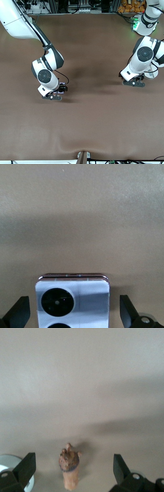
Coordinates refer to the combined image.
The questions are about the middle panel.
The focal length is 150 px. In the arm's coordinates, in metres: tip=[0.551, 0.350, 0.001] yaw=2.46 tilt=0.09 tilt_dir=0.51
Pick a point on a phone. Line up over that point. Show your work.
Phone: at (73, 304)
Spot straight below the gripper: (74, 298)
Gap right in the picture ≈ 0.000 m
Gap up in the picture ≈ 0.002 m
Picture right, in the arm's axes = (cos(yaw), sin(yaw)) = (cos(2.46), sin(2.46)) = (-0.777, 0.630)
Picture up, in the arm's axes = (-sin(yaw), cos(yaw)) = (-0.630, -0.777)
Move = gap right × picture right + gap up × picture up = 0.000 × (-0.777, 0.630) + 0.002 × (-0.630, -0.777) = (-0.001, -0.002) m
Target = tip + move = (0.551, 0.350) + (-0.001, -0.002) = (0.550, 0.348) m
Distance to move = √((-0.001)² + (-0.002)²) = 0.002 m
Lined up before the move (within 0.02 m)? 0.002 < 0.02, so yes
